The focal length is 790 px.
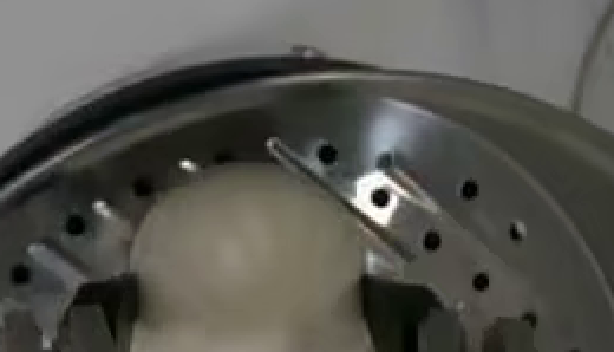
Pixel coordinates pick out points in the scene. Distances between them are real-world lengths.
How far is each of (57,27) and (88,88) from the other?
34 millimetres

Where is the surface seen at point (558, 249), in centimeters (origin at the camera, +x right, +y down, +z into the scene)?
(8.8, 2.5, 29.3)

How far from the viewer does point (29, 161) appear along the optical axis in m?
0.190

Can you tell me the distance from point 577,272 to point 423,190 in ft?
0.215

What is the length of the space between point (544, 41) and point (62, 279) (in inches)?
12.37

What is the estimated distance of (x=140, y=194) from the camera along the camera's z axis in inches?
9.83

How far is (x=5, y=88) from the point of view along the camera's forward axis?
14.34 inches

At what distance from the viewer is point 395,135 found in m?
0.267

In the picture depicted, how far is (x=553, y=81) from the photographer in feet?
1.516

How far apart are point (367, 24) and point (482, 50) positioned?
0.234 feet

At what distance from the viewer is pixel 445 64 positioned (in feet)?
1.435

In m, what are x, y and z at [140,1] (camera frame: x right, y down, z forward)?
(-0.084, -0.087, 0.380)

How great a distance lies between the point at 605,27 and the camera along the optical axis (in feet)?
1.532

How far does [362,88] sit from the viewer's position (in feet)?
0.643

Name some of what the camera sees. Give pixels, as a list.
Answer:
- steamed baozi (249,265)
